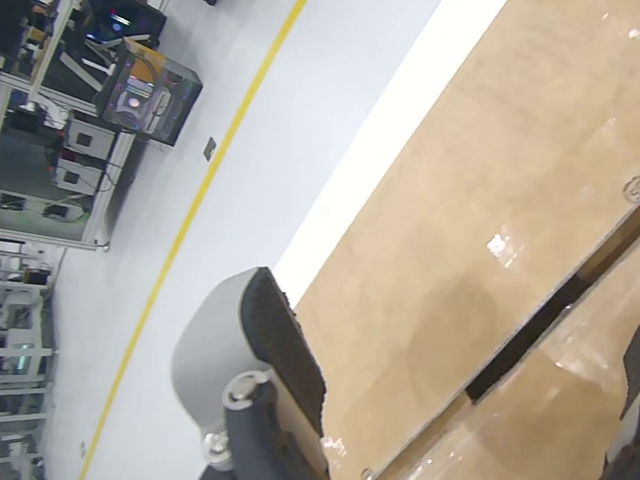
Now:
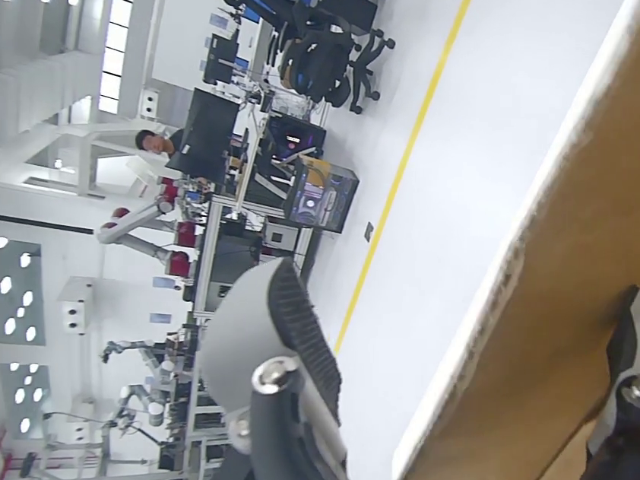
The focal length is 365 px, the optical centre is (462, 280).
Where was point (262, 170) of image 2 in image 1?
[72, 49]
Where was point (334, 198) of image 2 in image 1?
[166, 102]
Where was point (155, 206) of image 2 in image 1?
out of view
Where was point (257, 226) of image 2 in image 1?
[59, 123]
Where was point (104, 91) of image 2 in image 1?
out of view
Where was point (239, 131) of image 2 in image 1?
out of view
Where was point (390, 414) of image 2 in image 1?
hidden
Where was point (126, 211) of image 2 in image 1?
out of view
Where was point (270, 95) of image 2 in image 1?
out of view
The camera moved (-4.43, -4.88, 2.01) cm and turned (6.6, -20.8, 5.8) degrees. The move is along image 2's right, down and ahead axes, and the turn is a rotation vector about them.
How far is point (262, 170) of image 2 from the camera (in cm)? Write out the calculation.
In image 1: (72, 49)
Lens distortion: too large to triangulate
Depth ≈ 273.3 cm
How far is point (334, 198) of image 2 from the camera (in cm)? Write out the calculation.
In image 1: (166, 102)
Lens distortion: too large to triangulate
Depth ≈ 260.7 cm
